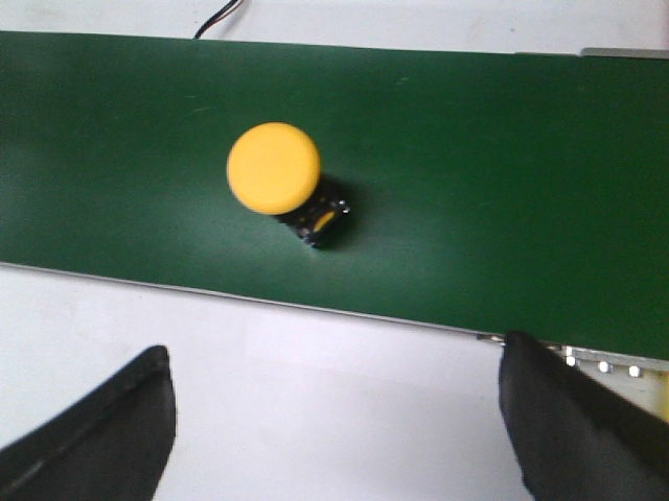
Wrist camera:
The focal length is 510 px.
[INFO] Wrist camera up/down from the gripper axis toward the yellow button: up
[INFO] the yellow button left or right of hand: left
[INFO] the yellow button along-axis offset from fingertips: 10cm
